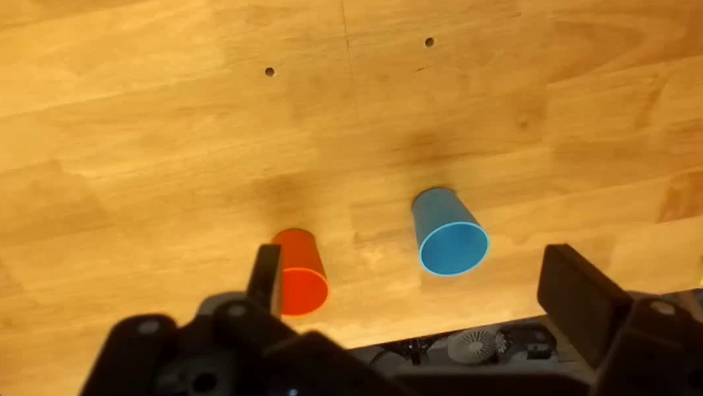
**Question:** Tell me how far into the scene point (315, 321) sits, measured from the camera. Tell me briefly.
**Answer:** 69.8cm, roughly.

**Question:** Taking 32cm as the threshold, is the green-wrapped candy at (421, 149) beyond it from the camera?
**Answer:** I can't see the green-wrapped candy here.

**Question:** Give a pixel on the table, and its distance along the optical axis in centimeters.
**Answer:** (104, 199), 55.0cm

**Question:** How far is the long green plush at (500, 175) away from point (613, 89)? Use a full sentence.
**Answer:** The camera can't see the long green plush from here.

